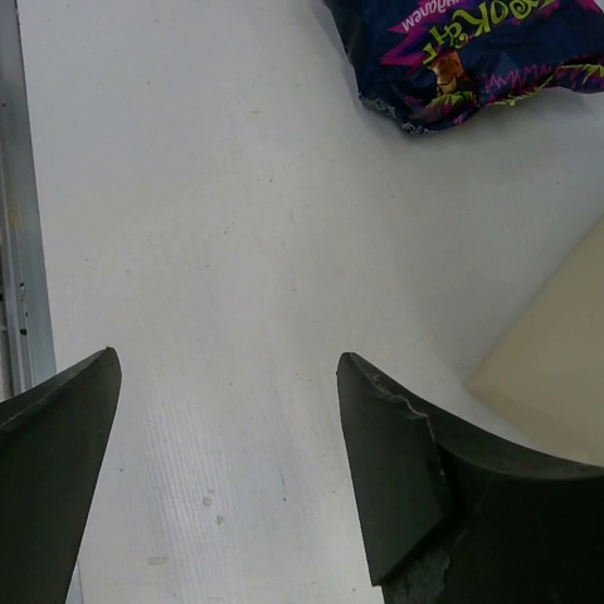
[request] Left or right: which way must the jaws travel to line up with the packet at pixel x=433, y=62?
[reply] Right
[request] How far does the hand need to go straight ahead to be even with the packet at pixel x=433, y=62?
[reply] 28.6 centimeters
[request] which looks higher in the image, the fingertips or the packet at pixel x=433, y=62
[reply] The packet at pixel x=433, y=62
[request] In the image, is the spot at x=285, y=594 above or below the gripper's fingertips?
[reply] Below
